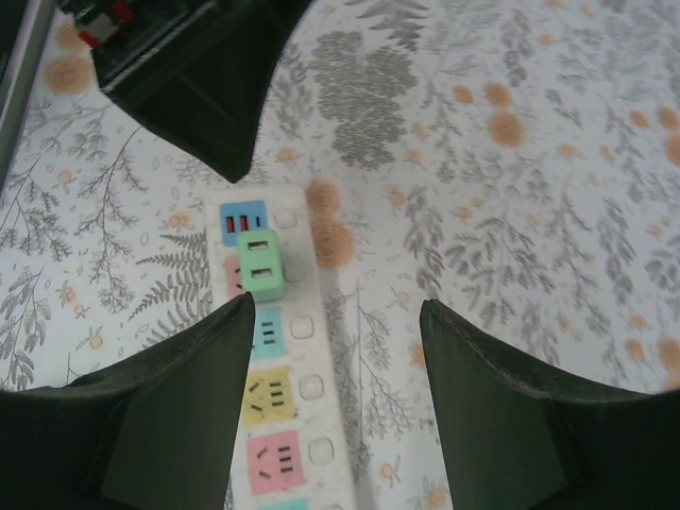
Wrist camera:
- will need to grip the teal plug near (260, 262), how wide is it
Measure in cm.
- ~2.6 centimeters
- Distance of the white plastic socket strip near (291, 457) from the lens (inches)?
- ~10.8 inches
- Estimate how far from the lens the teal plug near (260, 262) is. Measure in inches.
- ~10.3 inches
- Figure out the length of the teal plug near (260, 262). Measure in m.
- ~0.047 meters
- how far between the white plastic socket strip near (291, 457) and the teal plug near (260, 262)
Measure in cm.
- ~13.1 centimeters
